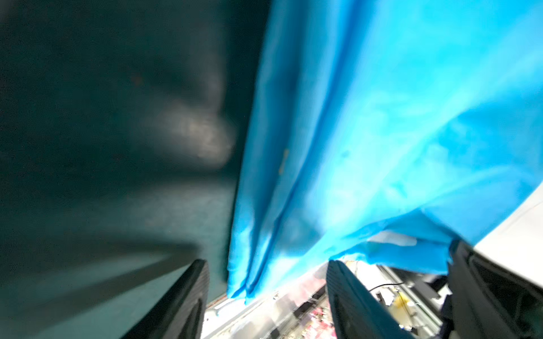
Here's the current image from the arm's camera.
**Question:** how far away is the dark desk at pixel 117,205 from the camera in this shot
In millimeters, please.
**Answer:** 56 millimeters.

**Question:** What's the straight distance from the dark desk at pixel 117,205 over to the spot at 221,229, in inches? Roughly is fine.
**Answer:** 2 inches.

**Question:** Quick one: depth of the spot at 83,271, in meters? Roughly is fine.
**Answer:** 0.06 meters.

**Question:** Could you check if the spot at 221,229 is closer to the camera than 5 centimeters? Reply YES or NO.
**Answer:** NO.

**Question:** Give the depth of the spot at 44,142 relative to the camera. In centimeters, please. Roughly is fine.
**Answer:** 4 centimeters.

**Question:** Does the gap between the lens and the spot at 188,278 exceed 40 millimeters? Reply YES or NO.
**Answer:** YES.

